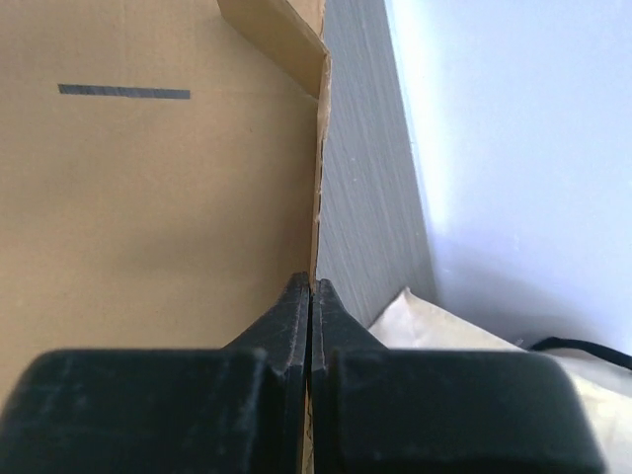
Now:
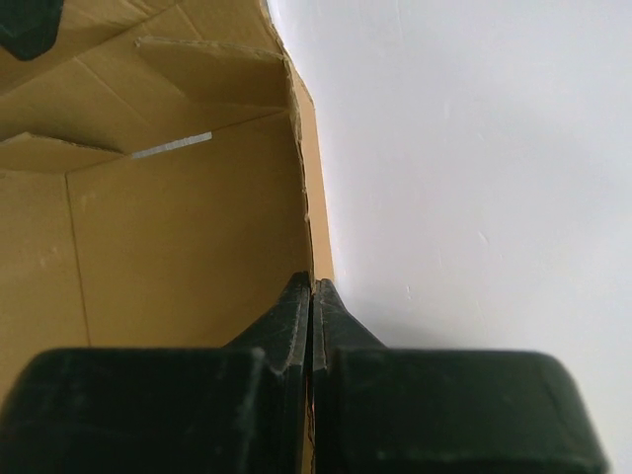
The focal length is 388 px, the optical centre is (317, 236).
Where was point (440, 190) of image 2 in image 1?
[580, 128]
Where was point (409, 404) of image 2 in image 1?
on the gripper
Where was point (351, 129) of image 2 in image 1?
[462, 40]
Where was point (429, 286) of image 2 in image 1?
[541, 245]
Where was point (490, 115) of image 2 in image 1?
out of view
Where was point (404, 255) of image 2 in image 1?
[514, 205]
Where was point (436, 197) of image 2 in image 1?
[572, 137]
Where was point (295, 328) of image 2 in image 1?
on the gripper
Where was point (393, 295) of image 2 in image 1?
[494, 248]
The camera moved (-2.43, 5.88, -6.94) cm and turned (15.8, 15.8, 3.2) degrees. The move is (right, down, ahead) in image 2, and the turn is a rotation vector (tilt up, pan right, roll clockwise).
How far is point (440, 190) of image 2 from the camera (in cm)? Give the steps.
Match in image 1: (580, 128)
Lens distortion: small
With the camera's turn undone = (580, 128) rotated by (-15.8, -15.8, -3.2) degrees = (436, 235)
Shift in y = 235 - 190 = 45 px
Pixels from centre = 235 - 236 = -1 px
Depth = (focal length × move down - pixels from centre × move ahead) / shift = (388 × 5.88 - (-1) × (-6.94)) / 45 = (2281.44 - 6.94) / 45 = 2274.5 / 45 = 50.5 cm
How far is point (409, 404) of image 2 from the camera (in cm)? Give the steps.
Match in image 1: it moves with the camera, so can't triangulate
Depth by eye ≈ 3.1 cm
